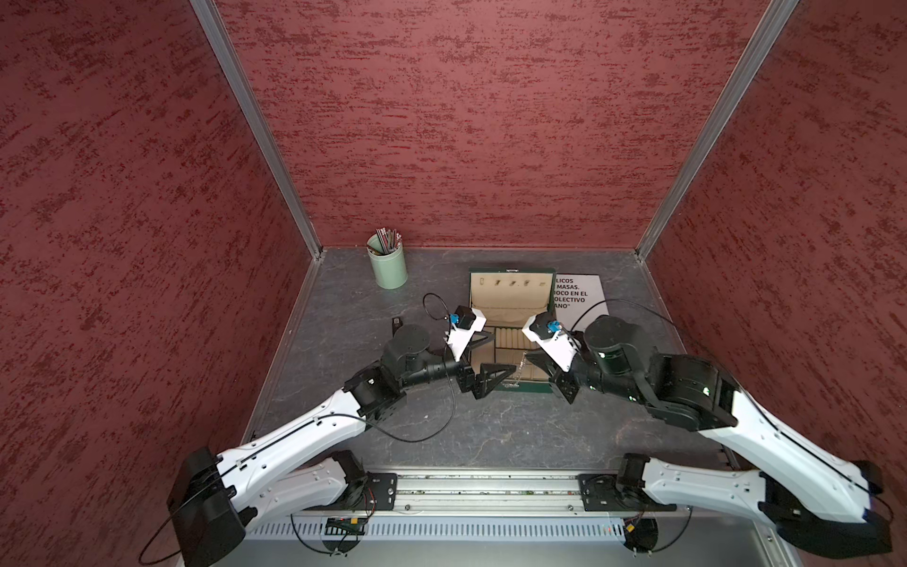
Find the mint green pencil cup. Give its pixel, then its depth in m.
(390, 270), 1.057 m
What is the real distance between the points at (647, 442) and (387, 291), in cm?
83.2
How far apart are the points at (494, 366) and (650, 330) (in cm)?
68.1
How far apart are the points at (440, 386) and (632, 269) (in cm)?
77.4
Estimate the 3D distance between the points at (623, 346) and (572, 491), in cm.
53.5
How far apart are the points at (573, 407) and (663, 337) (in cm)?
38.8
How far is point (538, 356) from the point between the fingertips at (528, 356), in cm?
4.4
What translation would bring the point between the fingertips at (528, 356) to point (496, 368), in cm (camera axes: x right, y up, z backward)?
-6.2, -1.3, 3.8
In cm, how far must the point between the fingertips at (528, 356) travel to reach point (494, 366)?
7.5
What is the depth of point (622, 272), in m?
1.178
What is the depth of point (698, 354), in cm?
98.7
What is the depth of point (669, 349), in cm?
99.8
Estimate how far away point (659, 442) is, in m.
0.832
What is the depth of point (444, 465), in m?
0.795
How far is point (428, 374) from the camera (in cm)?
58.4
